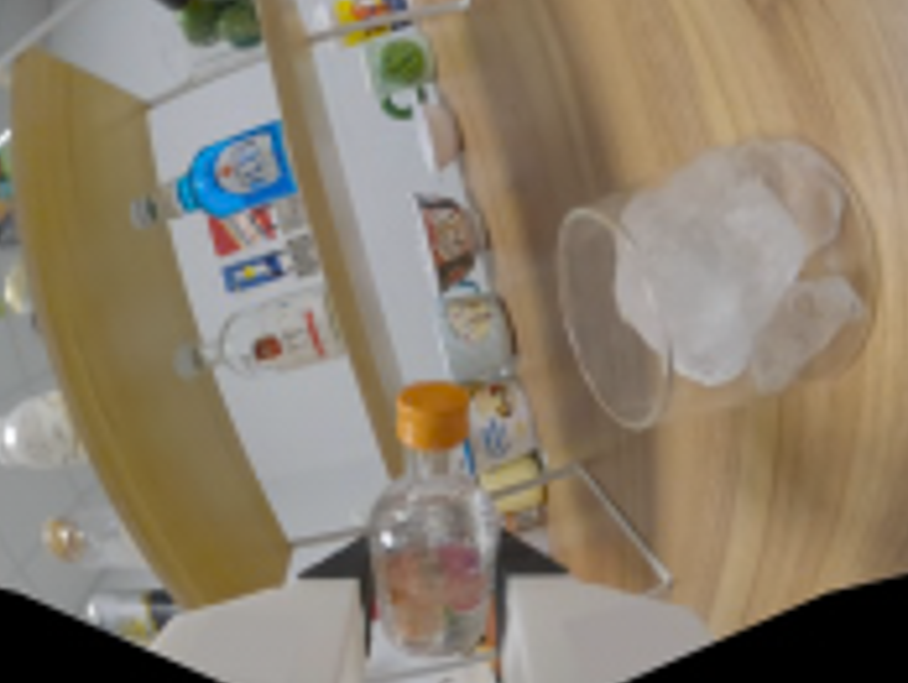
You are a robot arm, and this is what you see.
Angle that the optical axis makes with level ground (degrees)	5°
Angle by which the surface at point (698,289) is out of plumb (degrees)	7°
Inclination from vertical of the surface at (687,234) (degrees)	11°
